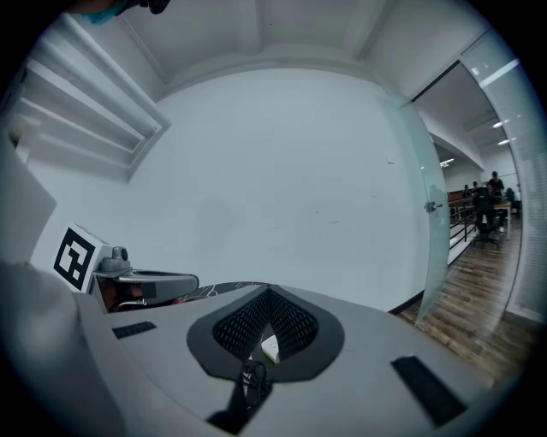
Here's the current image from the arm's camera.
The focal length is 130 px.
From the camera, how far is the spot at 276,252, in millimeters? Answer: Maybe 740 millimeters.
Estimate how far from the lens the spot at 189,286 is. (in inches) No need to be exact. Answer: Estimated at 5 inches.
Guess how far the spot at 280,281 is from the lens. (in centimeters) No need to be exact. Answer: It's about 73 centimeters away.
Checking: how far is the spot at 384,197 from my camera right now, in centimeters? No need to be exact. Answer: Roughly 79 centimeters from the viewpoint.
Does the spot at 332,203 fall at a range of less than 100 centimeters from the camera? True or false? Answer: true
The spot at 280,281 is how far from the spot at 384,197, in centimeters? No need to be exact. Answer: approx 97 centimeters
